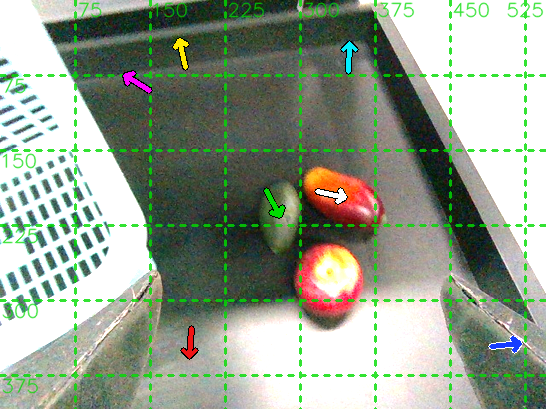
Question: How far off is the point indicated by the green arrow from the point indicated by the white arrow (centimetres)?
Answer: 8.9 centimetres

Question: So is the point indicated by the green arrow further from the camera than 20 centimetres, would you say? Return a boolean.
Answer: true

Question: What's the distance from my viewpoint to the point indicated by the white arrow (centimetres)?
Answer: 44.5 centimetres

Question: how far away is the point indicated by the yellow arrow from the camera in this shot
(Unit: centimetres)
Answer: 65.7 centimetres

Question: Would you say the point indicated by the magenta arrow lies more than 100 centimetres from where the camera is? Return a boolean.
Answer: false

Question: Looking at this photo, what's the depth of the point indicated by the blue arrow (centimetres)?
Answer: 7.1 centimetres

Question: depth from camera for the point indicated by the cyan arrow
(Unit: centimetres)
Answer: 70.3 centimetres

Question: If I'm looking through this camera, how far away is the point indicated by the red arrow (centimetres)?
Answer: 39.8 centimetres

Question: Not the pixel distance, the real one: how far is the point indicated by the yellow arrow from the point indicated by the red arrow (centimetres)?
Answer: 57.1 centimetres

